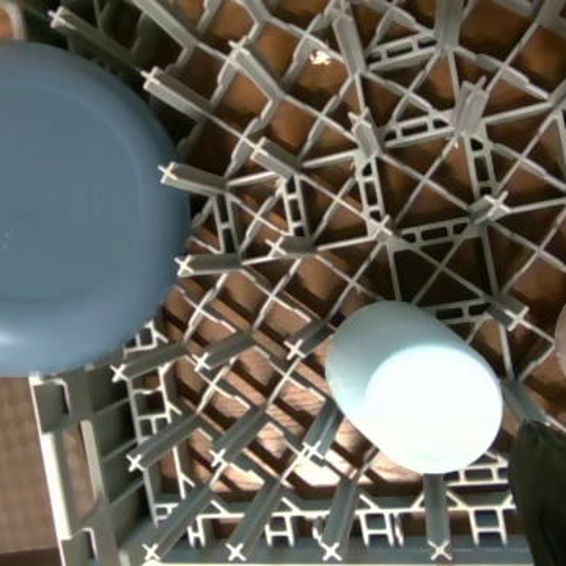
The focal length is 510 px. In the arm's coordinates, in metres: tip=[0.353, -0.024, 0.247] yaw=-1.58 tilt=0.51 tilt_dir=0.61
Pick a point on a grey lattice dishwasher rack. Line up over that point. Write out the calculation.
Grey lattice dishwasher rack: at (140, 409)
Where the gripper would land: (353, 345)
Offset right in the image: about -0.167 m
Offset up in the image: about -0.069 m
Image right, in the arm's axes = (cos(yaw), sin(yaw)) = (cos(-1.58), sin(-1.58)) = (-0.009, -1.000)
Image up, in the arm's axes = (-sin(yaw), cos(yaw)) = (1.000, -0.009)
Move = offset right * image right + offset up * image up = -0.167 * (-0.009, -1.000) + (-0.069) * (1.000, -0.009) = (-0.067, 0.168) m
Target = tip + move = (0.353, -0.024) + (-0.067, 0.168) = (0.286, 0.144) m
Length of the move = sqrt((-0.067)^2 + 0.168^2) = 0.181 m
Lined up before the move (within 0.02 m)? 0.181 >= 0.02, so no
